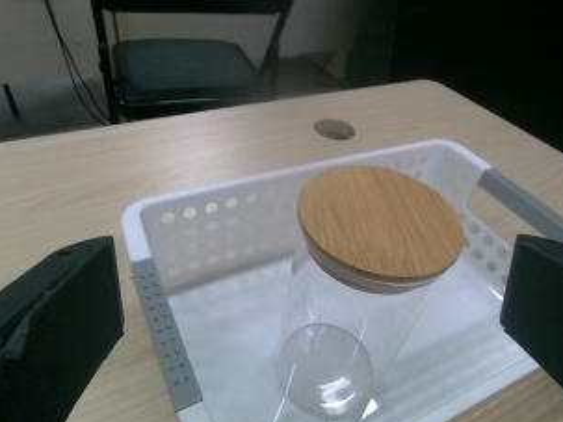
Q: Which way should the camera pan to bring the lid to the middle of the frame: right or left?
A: right
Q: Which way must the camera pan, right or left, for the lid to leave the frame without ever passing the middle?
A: left
